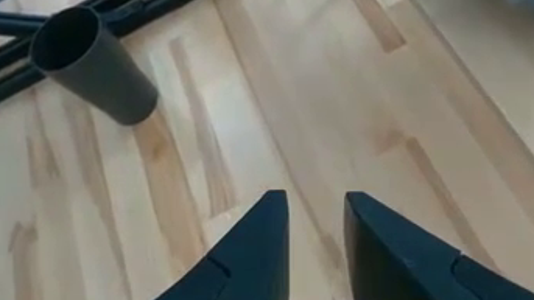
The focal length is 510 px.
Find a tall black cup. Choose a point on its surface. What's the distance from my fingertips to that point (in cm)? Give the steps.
Where the fingertips would meet: at (328, 214), depth: about 10.9 cm
Tall black cup: at (72, 36), depth: about 50.9 cm
Forward = object depth - fingertip depth = 50.9 - 10.9 = 40.0 cm
Right of the fingertips: about -21.9 cm
Down from the fingertips: about -11.1 cm
Straight-line distance = sqrt(forward^2 + right^2 + down^2) = sqrt(40.0^2 + (-21.9)^2 + (-11.1)^2) = 46.9 cm
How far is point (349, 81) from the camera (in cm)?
52.3
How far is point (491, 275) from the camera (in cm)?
7.0
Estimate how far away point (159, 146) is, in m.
0.553
